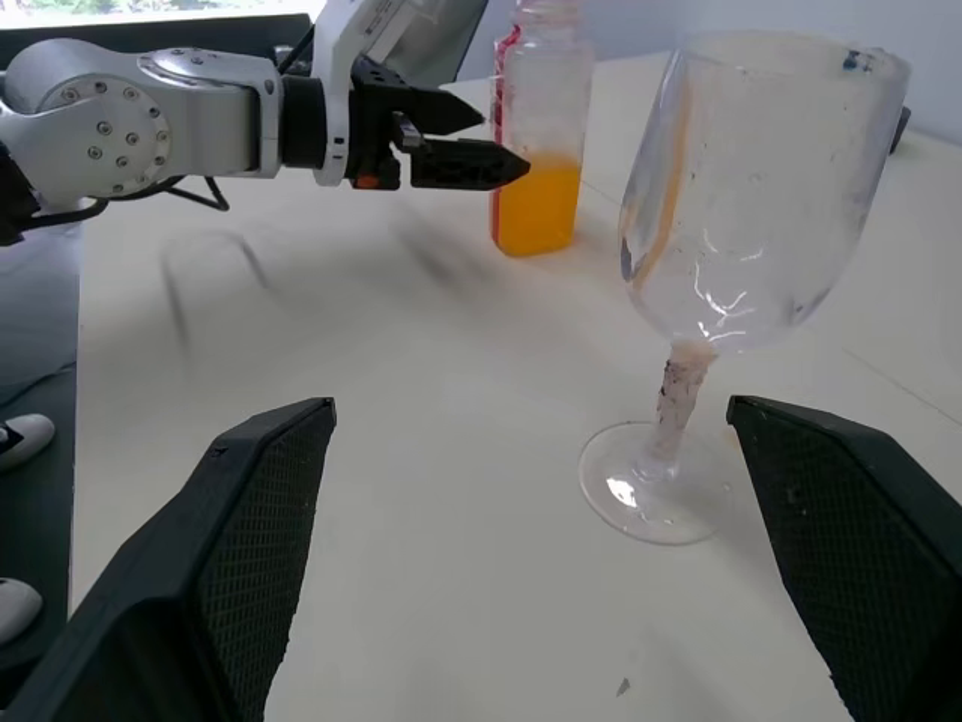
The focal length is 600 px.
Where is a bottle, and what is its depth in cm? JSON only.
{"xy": [543, 60], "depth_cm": 32.0}
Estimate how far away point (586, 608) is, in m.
0.201
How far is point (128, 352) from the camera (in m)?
0.305
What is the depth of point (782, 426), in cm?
8.7
